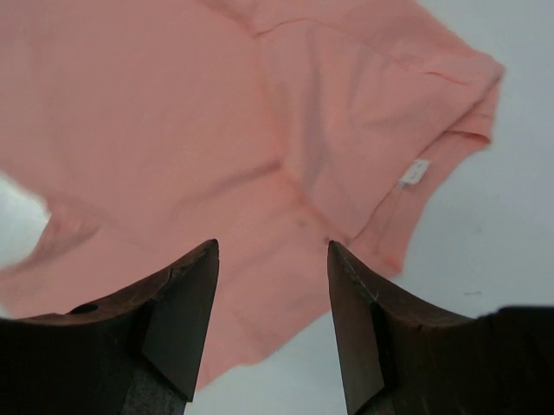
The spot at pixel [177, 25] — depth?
29 centimeters.
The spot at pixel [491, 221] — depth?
34 centimeters.
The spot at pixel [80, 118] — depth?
29 centimeters.
